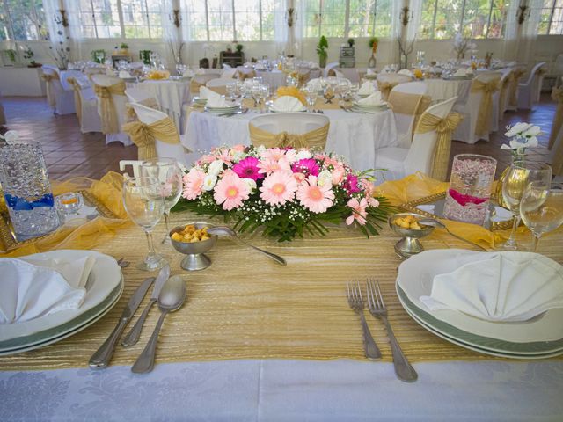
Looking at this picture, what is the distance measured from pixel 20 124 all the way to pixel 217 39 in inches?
226

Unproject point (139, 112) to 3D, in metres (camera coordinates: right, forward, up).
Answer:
(-0.99, 2.70, 0.69)

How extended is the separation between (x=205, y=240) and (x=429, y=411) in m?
0.57

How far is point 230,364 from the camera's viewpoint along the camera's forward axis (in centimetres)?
64

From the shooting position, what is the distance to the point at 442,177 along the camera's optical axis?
3.04m

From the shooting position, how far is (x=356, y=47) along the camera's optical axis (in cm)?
1059

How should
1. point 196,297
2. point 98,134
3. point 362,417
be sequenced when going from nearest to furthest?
point 362,417 < point 196,297 < point 98,134

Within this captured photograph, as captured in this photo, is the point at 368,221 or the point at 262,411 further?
the point at 368,221

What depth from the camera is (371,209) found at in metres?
1.18

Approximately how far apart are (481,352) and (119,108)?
232 inches

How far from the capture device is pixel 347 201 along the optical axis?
1131 mm

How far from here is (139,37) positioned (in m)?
10.9

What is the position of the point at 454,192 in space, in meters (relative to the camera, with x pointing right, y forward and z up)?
(0.53, 1.18, 0.05)

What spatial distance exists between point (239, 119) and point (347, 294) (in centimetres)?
226

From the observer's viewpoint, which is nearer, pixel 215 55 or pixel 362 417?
pixel 362 417

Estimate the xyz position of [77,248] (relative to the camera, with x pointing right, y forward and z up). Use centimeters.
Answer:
(-54, 102, -10)

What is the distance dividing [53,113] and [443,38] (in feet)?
32.1

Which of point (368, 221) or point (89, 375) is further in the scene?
point (368, 221)

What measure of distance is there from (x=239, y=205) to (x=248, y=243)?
10 cm

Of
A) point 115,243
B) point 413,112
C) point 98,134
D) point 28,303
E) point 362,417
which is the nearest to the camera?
point 362,417

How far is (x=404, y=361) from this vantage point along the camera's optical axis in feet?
2.05

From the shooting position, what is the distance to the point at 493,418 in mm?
550

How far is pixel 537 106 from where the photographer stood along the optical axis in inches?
348
